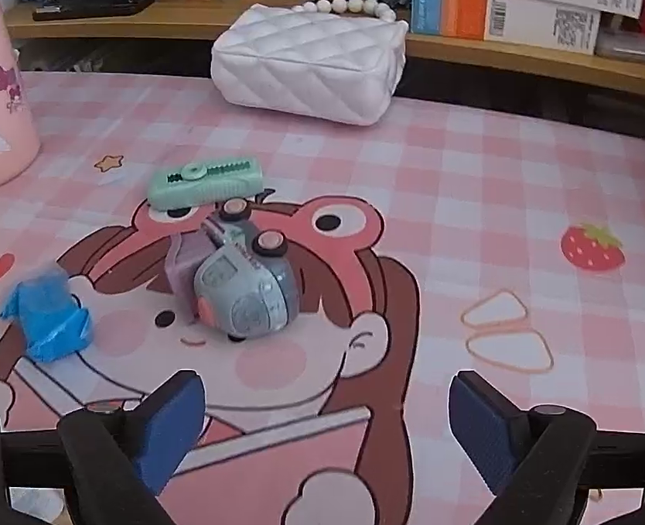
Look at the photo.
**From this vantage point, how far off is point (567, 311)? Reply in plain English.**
The depth of point (567, 311) is 26.1 cm.

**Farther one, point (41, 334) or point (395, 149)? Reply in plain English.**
Of point (41, 334) and point (395, 149), the camera is farther from point (395, 149).

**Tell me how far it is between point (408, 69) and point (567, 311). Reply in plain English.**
The estimated distance from point (567, 311) to point (408, 69) is 24.5 cm.

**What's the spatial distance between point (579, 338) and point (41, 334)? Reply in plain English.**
Point (41, 334) lies at a distance from point (579, 338) of about 24.2 cm.

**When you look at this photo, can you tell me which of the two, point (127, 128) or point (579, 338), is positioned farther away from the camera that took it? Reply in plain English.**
Measured from the camera, the farther of point (127, 128) and point (579, 338) is point (127, 128).

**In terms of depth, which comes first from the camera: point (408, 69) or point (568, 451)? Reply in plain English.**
Looking at point (408, 69) and point (568, 451), what sits nearer the lens is point (568, 451).

